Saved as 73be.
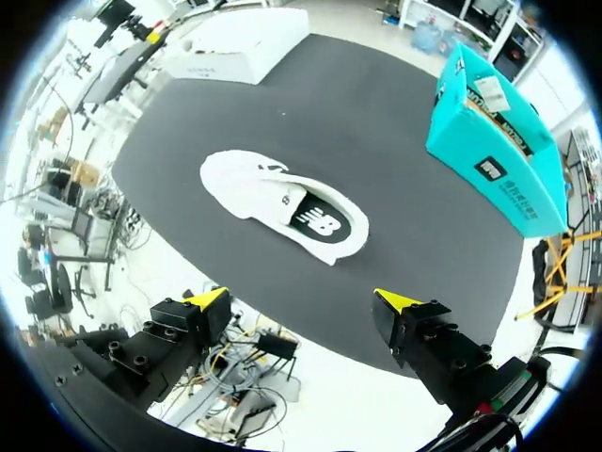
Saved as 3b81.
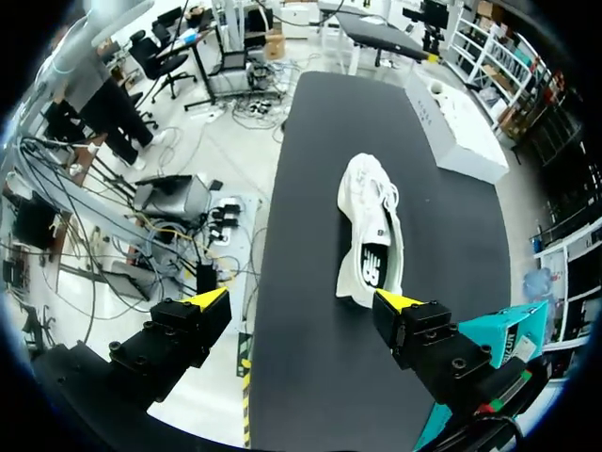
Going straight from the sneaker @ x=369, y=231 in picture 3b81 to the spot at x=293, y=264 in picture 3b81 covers 14.5 centimeters.
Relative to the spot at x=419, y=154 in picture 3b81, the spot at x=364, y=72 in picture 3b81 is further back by 151.9 centimeters.
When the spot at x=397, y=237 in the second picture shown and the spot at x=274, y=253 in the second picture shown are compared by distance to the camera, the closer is the spot at x=397, y=237 in the second picture shown.
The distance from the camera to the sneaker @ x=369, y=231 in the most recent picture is 28.0 centimeters.
